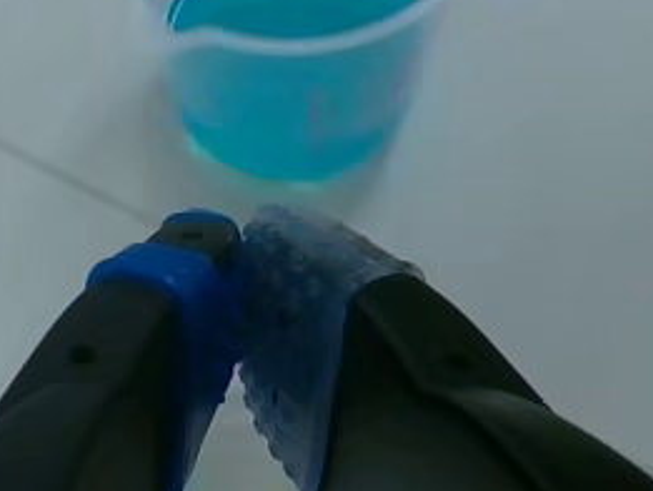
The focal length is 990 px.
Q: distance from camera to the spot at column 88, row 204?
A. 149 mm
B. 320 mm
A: B. 320 mm
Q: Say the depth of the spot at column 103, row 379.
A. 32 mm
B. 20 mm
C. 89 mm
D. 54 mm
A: C. 89 mm
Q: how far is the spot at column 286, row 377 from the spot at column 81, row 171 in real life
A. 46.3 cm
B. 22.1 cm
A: B. 22.1 cm
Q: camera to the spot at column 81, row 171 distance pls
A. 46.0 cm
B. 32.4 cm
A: B. 32.4 cm
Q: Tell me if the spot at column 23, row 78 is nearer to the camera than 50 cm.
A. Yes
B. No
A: A. Yes
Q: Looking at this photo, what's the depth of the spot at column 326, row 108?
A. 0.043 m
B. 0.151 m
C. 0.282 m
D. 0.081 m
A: C. 0.282 m
